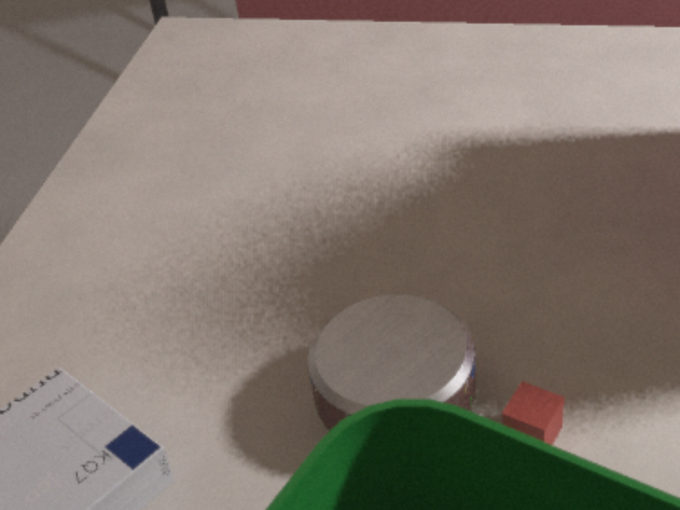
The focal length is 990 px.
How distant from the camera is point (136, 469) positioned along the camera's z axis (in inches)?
18.96

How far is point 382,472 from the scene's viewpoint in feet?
1.443

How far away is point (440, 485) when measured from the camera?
0.445 metres

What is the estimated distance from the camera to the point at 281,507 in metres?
0.386

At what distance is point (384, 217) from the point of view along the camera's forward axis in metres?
0.642

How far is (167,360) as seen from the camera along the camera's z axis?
0.569m

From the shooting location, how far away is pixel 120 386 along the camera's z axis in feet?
1.833
